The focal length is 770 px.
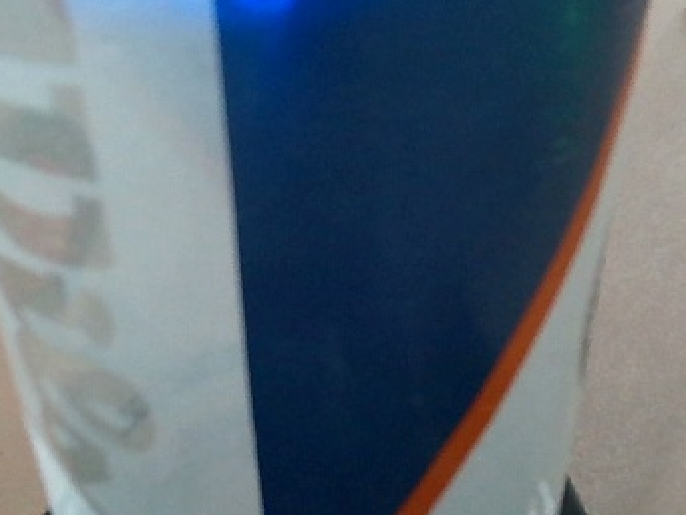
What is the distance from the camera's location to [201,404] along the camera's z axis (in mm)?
74

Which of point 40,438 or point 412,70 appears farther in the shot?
point 40,438

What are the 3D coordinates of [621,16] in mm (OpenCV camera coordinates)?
(25, -22, 68)

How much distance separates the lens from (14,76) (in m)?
0.062

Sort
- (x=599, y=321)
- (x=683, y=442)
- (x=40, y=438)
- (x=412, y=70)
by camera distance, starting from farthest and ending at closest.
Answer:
(x=599, y=321) > (x=683, y=442) > (x=40, y=438) > (x=412, y=70)

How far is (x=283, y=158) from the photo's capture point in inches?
2.42

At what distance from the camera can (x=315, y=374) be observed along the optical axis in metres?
0.071

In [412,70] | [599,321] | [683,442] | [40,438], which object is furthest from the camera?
[599,321]

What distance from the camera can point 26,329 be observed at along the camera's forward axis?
0.258ft

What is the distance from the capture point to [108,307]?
0.234 ft

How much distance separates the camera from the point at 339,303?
0.224 ft

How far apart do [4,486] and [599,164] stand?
0.188 meters

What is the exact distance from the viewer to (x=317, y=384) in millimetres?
72

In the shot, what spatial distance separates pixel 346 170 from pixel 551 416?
0.152ft

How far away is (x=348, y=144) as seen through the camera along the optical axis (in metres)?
0.061

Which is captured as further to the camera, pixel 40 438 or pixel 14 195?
pixel 40 438

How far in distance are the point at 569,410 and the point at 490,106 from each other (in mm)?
49

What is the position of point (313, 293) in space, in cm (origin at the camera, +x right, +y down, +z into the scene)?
(-0.3, 0.3, 6.7)

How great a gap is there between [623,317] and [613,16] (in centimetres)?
19.1

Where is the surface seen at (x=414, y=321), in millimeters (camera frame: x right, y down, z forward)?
(7, 6, 71)

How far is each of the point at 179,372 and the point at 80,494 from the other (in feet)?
0.089

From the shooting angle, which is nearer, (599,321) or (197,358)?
(197,358)

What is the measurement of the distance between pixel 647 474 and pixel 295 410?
16.3 cm
